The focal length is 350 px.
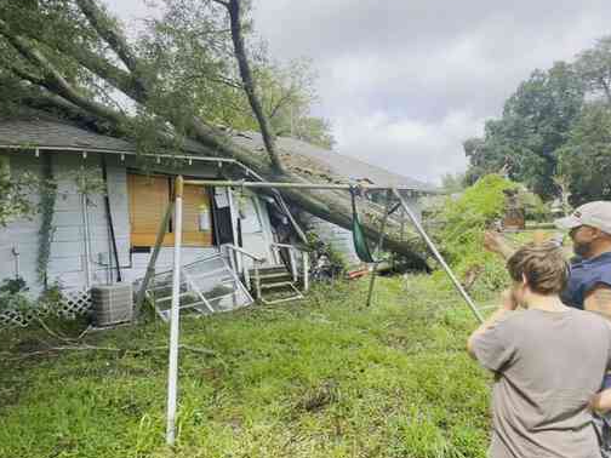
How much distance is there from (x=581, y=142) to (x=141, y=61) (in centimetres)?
871

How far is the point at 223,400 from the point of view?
10.0 ft

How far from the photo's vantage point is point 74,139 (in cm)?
624

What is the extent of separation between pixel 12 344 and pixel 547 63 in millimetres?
12399

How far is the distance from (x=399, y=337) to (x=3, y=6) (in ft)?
20.7

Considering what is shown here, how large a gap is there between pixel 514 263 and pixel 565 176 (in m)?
7.29

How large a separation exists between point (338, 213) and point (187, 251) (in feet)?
11.1

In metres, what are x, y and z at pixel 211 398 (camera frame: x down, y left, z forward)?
(1.49, 0.82, 3.10)

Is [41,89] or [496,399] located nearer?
[496,399]

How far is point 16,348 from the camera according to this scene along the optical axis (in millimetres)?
4778

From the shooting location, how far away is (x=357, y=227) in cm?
492

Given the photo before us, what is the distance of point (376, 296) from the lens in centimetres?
657

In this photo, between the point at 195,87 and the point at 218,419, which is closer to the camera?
the point at 218,419

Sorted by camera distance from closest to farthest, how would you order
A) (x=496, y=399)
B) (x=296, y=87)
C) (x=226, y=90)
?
(x=496, y=399) → (x=226, y=90) → (x=296, y=87)

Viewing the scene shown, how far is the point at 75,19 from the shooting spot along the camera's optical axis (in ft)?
17.0

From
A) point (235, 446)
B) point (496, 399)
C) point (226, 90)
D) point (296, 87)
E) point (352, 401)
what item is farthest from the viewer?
point (296, 87)

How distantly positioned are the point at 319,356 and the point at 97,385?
213 centimetres

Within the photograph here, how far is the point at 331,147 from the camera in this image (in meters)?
30.6

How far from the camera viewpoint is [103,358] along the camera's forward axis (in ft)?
14.1

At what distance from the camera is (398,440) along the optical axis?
247 centimetres

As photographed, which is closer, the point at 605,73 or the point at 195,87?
the point at 195,87

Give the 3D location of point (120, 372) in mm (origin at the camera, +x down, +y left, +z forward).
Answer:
(1516, 1938, 3766)

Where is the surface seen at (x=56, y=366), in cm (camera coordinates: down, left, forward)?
(155, 280, 407)
